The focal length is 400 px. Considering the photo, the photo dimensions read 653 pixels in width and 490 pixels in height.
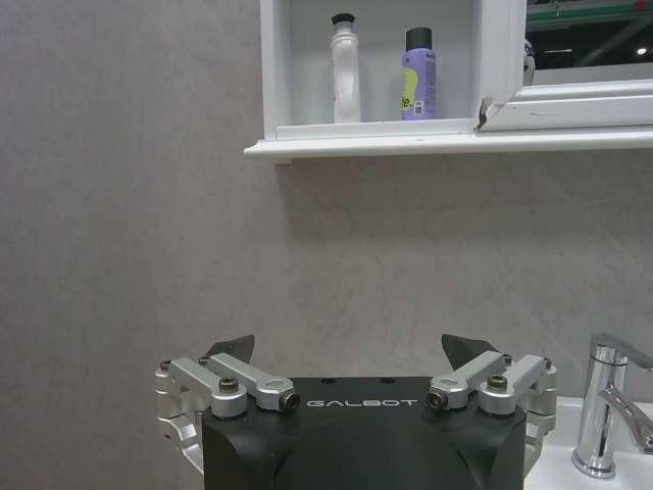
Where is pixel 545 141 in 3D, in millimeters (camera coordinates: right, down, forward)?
(246, -124, 450)

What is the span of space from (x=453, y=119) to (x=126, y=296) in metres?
0.612

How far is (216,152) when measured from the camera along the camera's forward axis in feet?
2.116

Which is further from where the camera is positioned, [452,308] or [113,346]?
[113,346]

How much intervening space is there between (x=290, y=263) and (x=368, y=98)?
0.929ft

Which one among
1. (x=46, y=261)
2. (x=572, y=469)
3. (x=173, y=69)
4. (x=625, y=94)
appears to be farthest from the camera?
(x=46, y=261)

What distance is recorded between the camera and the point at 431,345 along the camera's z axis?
627 millimetres

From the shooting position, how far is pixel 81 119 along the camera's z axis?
67.8 cm

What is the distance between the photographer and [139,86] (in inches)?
25.66

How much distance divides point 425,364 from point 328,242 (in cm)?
24.9

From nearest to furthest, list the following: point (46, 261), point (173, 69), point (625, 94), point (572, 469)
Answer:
point (625, 94) → point (572, 469) → point (173, 69) → point (46, 261)

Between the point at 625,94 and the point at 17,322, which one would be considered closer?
the point at 625,94

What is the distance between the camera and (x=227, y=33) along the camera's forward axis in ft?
2.019

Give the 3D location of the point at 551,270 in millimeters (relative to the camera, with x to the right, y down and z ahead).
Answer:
(325, 28, 579)

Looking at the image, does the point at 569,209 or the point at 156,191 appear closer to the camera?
the point at 569,209

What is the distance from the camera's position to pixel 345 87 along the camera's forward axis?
0.529m

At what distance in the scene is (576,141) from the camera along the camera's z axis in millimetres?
447

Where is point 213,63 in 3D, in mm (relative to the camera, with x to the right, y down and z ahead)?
(-181, -294, 625)

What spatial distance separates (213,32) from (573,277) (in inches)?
25.89

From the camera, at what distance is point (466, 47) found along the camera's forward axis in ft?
1.862

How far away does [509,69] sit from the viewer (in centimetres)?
45.4

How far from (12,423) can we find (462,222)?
0.939m

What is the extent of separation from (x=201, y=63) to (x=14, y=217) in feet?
1.489
